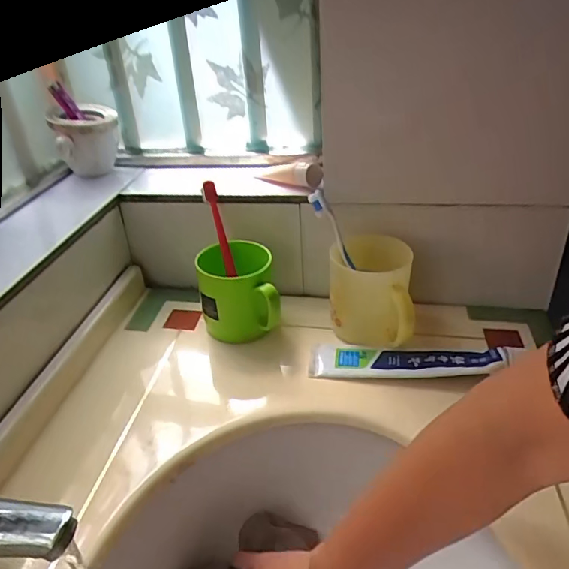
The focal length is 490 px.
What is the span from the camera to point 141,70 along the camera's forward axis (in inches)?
24.74

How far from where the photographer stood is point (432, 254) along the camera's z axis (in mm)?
598

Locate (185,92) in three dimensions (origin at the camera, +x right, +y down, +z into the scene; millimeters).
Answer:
(-128, -249, 640)

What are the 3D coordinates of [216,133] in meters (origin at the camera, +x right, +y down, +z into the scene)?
(-0.092, -0.206, 0.669)

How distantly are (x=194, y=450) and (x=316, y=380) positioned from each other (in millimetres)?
140

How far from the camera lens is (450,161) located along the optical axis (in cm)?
66.6

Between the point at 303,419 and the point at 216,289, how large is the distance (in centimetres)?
16.3

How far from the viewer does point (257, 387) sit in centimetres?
50.4

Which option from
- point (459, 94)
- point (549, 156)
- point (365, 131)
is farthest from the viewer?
point (549, 156)

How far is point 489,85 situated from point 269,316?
0.333m

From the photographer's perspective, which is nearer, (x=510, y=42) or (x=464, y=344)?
(x=510, y=42)

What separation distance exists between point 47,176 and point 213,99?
0.795 ft

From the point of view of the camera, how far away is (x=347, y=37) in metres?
0.345

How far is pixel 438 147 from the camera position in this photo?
62.4 centimetres

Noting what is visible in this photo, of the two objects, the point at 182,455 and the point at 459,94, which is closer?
the point at 182,455

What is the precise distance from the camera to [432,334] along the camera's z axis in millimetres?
568

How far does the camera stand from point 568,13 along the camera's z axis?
0.450 m

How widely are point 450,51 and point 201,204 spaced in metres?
0.317

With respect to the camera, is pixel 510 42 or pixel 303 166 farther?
pixel 303 166

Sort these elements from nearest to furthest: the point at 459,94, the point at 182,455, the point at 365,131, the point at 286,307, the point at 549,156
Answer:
the point at 182,455
the point at 459,94
the point at 365,131
the point at 286,307
the point at 549,156

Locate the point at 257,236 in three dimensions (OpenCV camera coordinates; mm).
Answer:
(-33, -57, 584)

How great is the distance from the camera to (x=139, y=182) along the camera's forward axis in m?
0.709

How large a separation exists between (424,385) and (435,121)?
297mm
